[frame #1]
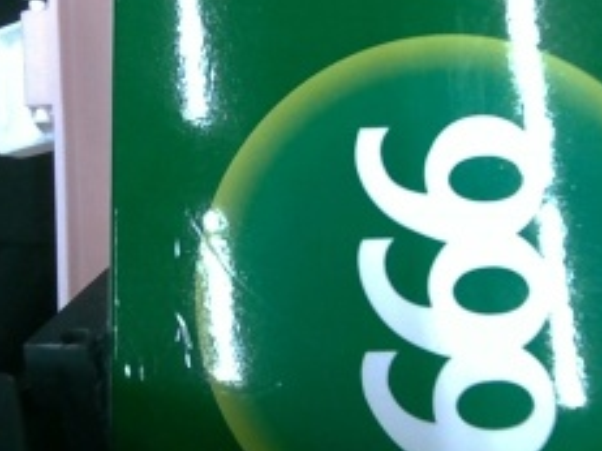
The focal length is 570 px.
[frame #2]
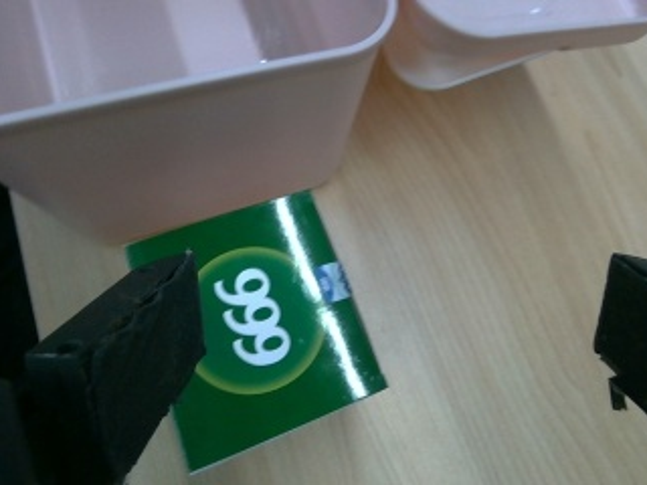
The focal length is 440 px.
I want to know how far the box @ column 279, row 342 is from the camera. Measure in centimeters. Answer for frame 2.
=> 16.6
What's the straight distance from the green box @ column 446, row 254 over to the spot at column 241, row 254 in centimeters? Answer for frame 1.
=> 2.4
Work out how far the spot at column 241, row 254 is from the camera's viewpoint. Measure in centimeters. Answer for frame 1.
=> 6.7
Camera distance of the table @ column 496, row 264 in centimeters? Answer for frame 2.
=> 26.3
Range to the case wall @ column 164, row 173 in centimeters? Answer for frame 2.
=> 18.4
